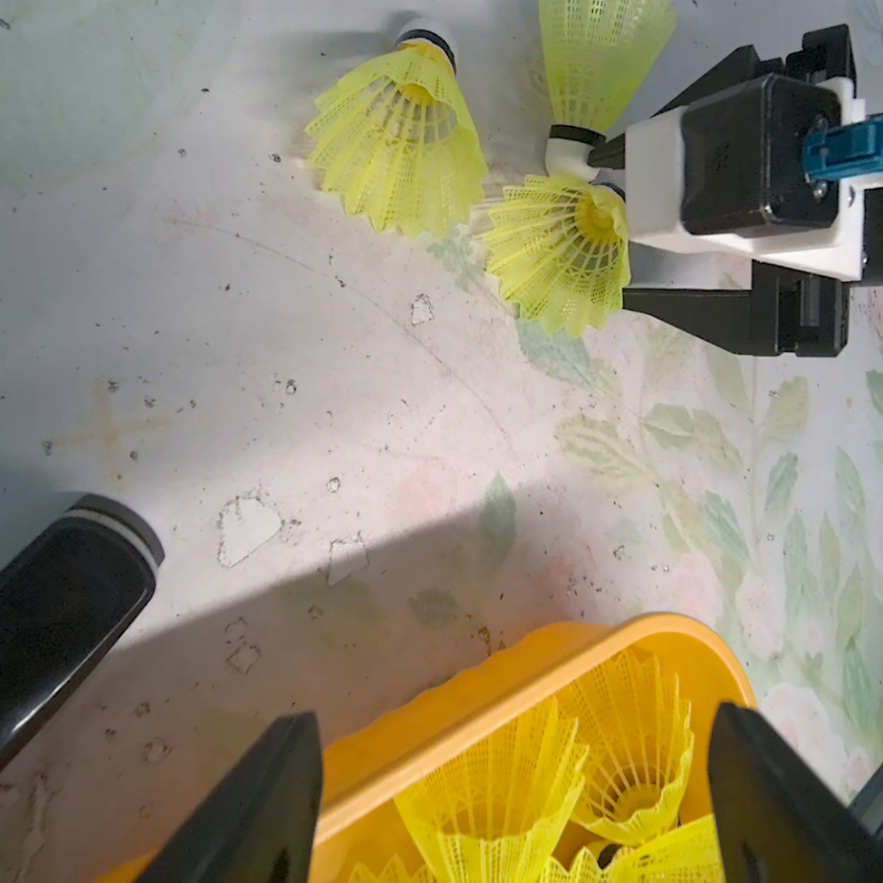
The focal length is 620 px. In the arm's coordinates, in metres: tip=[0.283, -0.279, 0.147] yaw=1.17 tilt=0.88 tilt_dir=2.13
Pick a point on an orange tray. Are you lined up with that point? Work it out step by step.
Orange tray: pixel (390, 770)
Where the gripper would land if lowered straight down: (286, 609)
Offset right in the image: about 0.010 m
Offset up in the image: about -0.029 m
Image right, in the arm's axes = (cos(yaw), sin(yaw)) = (cos(1.17), sin(1.17)) = (0.390, 0.921)
Image up, in the arm's axes = (-sin(yaw), cos(yaw)) = (-0.921, 0.390)
Move = offset right * image right + offset up * image up = 0.010 * (0.390, 0.921) + (-0.029) * (-0.921, 0.390) = (0.031, -0.002) m
Goal = tip + move = (0.283, -0.279) + (0.031, -0.002) = (0.314, -0.281) m
Distance to move = sqrt(0.031^2 + (-0.002)^2) = 0.031 m
Lined up (within 0.02 m)? 0.031 >= 0.02, so no
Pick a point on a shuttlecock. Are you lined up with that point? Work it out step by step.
Shuttlecock: pixel (396, 134)
Where the gripper would land if lowered straight down: (286, 609)
Offset right in the image: about 0.022 m
Offset up in the image: about 0.157 m
Image right, in the arm's axes = (cos(yaw), sin(yaw)) = (cos(1.17), sin(1.17)) = (0.390, 0.921)
Image up, in the arm's axes = (-sin(yaw), cos(yaw)) = (-0.921, 0.390)
Move = offset right * image right + offset up * image up = 0.022 * (0.390, 0.921) + 0.157 * (-0.921, 0.390) = (-0.136, 0.081) m
Goal = tip + move = (0.283, -0.279) + (-0.136, 0.081) = (0.147, -0.198) m
Distance to move = sqrt((-0.136)^2 + 0.081^2) = 0.158 m
Lined up (within 0.02 m)? 0.158 >= 0.02, so no
